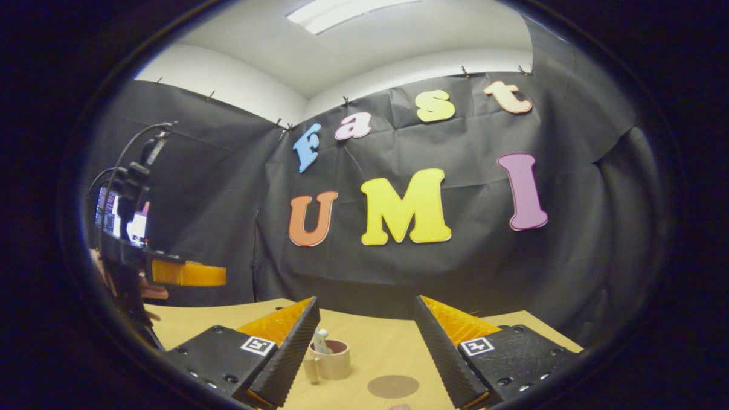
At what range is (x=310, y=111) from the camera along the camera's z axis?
2.02 meters

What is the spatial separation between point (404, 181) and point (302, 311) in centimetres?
72.3

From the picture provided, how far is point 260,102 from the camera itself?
1.61 meters

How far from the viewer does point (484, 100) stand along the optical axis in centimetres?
68.5

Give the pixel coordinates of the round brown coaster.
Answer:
(393,386)

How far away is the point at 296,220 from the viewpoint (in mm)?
1002

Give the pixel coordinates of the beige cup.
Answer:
(330, 360)

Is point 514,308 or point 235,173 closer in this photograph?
point 514,308

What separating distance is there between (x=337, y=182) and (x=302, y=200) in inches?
9.61

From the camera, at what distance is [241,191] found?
112.0 centimetres

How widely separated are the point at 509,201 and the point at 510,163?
16.1 cm

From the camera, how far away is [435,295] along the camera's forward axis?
0.57 metres

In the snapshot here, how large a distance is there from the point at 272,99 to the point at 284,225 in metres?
1.79

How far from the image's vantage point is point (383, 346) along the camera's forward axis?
1.311 feet

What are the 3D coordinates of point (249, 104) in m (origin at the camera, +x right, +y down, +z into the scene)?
(-1.192, -1.194, 1.486)

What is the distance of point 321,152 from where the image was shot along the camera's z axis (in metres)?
1.12

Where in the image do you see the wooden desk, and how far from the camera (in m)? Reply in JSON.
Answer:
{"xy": [368, 353], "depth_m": 0.363}

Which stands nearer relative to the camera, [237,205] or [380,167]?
[380,167]

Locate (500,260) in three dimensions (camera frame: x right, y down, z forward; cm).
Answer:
(44.4, 20.1, 49.6)

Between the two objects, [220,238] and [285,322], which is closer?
[285,322]
